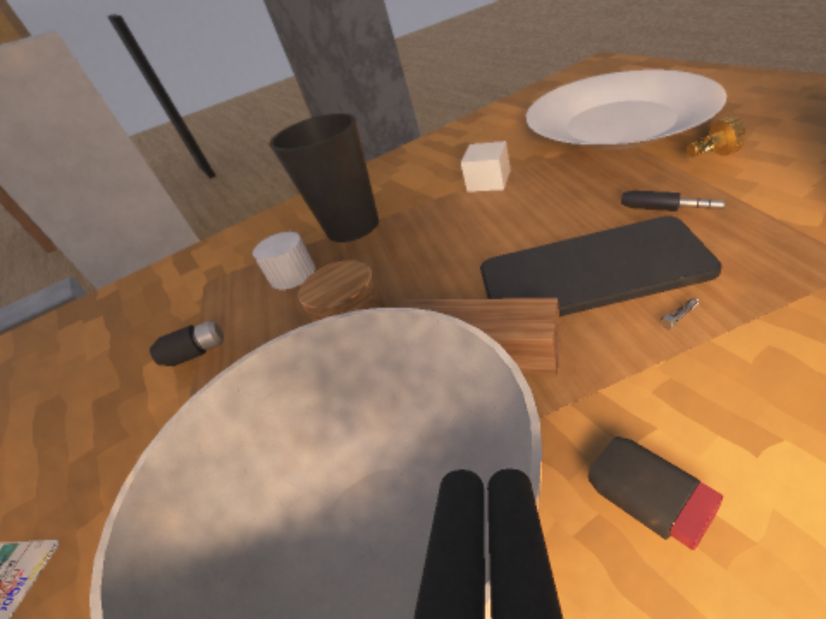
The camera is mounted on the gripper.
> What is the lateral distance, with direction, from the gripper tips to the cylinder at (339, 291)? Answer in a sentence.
I'd say 3.3 inches left.
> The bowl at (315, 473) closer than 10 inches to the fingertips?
yes
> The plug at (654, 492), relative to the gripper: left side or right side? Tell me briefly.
From what I can see, right.
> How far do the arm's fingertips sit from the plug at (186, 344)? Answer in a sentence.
The gap is 10.4 inches.
